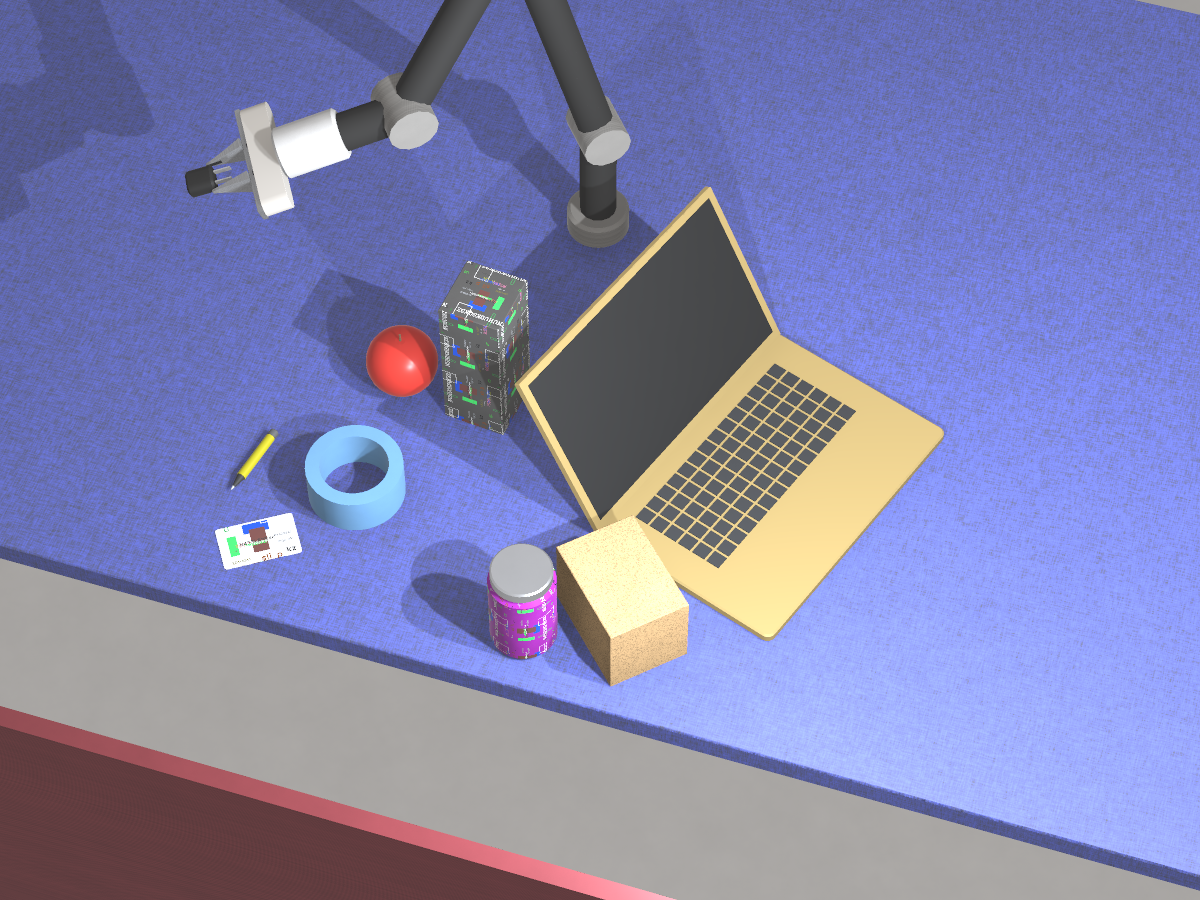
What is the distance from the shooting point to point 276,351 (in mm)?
3461

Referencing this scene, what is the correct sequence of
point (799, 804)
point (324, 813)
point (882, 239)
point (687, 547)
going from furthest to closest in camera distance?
point (799, 804)
point (882, 239)
point (687, 547)
point (324, 813)

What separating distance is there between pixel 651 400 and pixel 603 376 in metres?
0.081

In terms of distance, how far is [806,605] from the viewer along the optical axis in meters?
3.261

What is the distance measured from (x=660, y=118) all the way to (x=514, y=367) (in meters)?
0.478

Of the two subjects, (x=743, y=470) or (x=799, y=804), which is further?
(x=799, y=804)

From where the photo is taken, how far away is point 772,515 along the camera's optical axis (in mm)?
3314

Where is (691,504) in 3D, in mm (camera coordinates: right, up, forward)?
(100, -60, 3321)

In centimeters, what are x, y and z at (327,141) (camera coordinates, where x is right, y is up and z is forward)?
(-28.7, 32.5, 320.2)

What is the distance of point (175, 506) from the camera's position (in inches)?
131.33

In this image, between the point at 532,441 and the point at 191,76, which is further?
the point at 191,76

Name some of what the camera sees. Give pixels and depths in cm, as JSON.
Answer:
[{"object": "box", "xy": [484, 346], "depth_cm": 327.1}, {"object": "jar", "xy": [522, 601], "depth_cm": 312.9}]

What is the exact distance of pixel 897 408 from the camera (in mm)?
3399

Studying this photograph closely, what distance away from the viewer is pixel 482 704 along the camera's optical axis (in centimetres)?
411.8

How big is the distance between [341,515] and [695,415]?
410mm

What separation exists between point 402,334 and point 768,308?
0.416 metres

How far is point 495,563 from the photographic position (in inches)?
123.79

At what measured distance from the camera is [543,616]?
3161 mm
